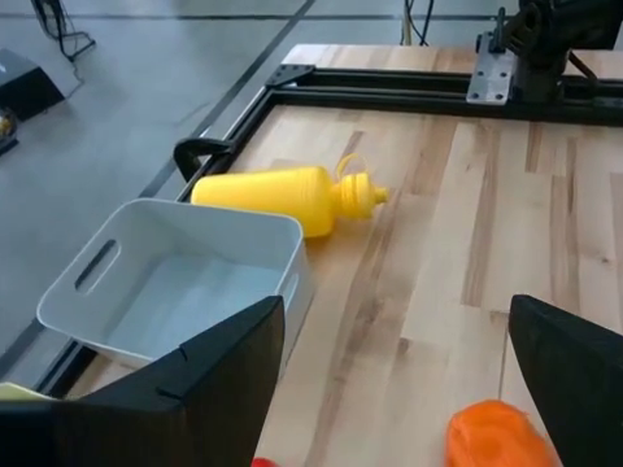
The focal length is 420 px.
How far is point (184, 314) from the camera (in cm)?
40.4
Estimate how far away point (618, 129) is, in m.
0.49
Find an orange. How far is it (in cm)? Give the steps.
Position in the image: (501, 439)
Edge pixels: (444, 433), (539, 433)
Span in the image = 539 - 444 = 95 px
Actual span ≈ 5.6 cm
Depth = focal length × actual span / span in the image = 420 × 5.6 / 95 = 24.8 cm
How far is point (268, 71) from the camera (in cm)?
253.2
